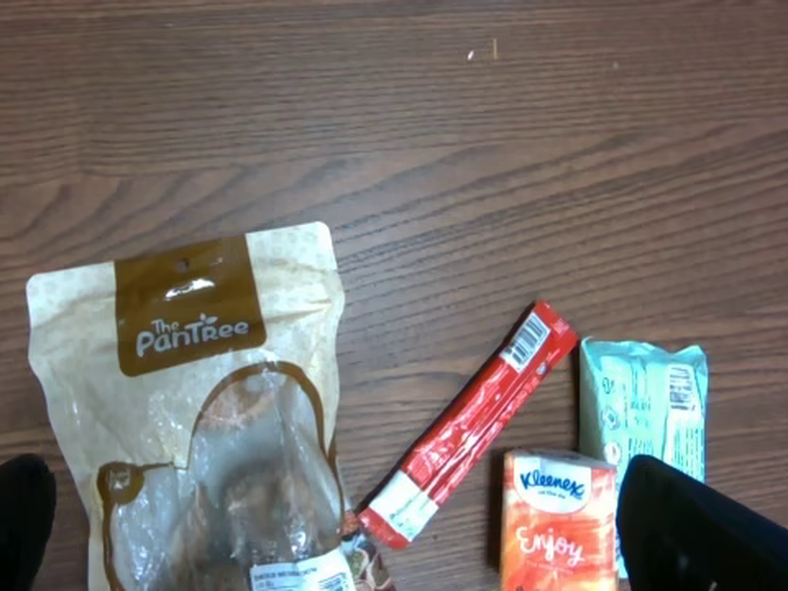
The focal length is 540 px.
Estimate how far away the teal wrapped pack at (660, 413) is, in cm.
31.7
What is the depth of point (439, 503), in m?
0.284
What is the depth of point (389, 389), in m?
0.294
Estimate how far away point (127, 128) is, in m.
0.284
